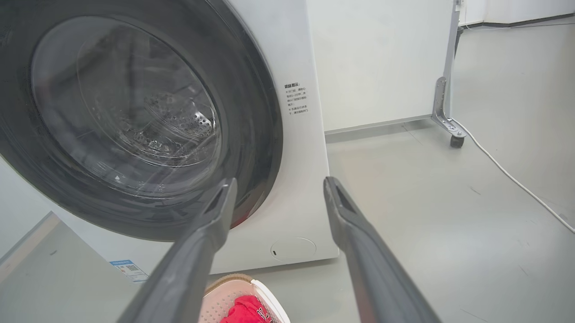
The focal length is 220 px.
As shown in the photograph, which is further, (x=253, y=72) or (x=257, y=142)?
(x=257, y=142)

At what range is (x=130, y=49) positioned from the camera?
0.321 meters

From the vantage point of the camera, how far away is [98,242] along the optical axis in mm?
534

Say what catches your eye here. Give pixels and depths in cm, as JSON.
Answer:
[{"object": "basket", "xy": [220, 298], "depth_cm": 48.5}]

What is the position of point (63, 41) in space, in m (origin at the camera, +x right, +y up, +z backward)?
(-0.318, 0.195, -0.294)

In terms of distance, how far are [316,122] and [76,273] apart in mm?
1052

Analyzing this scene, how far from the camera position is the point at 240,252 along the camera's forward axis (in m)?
0.573

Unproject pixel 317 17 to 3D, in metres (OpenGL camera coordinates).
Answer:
(0.108, 0.570, -0.774)

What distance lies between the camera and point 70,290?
2.416ft

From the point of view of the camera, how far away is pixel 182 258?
0.069 metres

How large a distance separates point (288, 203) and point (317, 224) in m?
0.101

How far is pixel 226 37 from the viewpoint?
278 mm

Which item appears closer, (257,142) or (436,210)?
(257,142)

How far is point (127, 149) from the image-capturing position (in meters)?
0.434

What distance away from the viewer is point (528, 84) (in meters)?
1.168

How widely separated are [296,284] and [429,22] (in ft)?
3.294

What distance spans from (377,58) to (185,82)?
78.6 centimetres

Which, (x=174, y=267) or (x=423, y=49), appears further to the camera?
(x=423, y=49)
